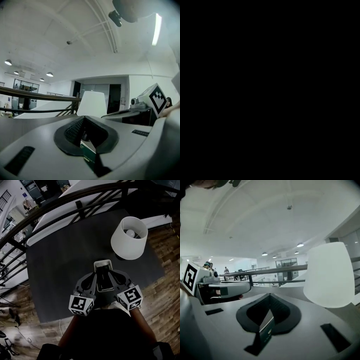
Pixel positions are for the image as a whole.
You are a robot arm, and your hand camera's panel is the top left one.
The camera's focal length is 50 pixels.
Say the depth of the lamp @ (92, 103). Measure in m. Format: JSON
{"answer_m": 0.298}
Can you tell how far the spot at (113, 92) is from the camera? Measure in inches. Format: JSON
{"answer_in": 161.1}
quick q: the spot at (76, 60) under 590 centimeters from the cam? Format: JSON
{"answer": true}
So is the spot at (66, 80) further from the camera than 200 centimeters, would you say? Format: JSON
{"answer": true}
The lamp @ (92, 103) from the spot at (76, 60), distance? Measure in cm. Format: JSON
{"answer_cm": 401.1}
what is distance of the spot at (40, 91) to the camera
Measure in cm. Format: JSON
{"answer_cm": 497.2}
